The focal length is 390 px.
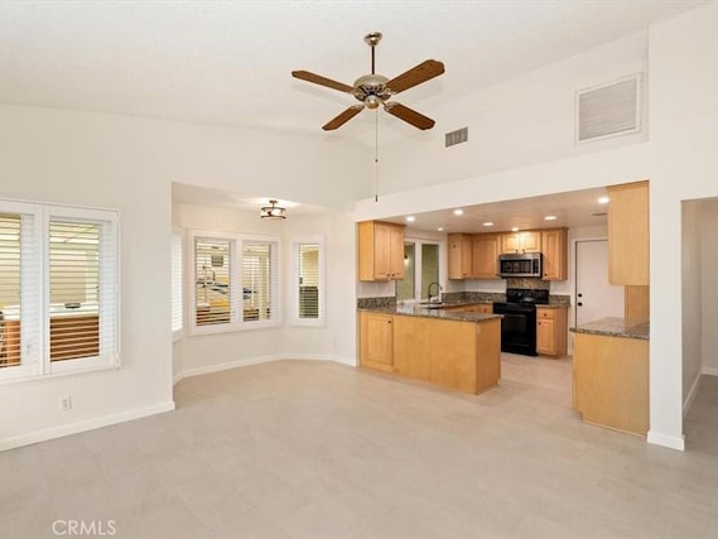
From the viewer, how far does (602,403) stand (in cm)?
364

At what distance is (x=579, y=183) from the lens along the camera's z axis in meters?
3.69

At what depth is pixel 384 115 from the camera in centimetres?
527

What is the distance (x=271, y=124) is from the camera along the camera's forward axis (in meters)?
4.81

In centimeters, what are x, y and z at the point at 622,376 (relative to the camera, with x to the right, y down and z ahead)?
(241, 98, 354)

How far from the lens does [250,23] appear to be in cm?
275

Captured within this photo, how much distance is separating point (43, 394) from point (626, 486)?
474 centimetres

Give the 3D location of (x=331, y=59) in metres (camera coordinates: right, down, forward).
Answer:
(-0.25, -1.86, 3.42)

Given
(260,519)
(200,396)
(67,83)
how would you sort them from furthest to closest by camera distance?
(200,396) → (67,83) → (260,519)

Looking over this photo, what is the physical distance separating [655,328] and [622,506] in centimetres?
155

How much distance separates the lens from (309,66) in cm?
349

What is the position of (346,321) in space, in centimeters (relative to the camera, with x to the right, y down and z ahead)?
(-21, 84, 625)

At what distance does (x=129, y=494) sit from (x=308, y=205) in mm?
3975

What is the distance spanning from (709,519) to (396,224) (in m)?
4.78

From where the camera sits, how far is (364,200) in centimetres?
616

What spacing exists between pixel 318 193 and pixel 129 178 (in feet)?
8.10

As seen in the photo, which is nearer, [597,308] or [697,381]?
[697,381]

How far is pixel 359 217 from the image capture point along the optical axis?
6.08 metres

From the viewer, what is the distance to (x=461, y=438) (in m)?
3.41

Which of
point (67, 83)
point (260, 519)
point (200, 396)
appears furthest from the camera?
point (200, 396)

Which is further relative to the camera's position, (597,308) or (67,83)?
(597,308)

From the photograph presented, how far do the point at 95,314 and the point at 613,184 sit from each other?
503 centimetres

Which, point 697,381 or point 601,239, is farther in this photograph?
point 601,239
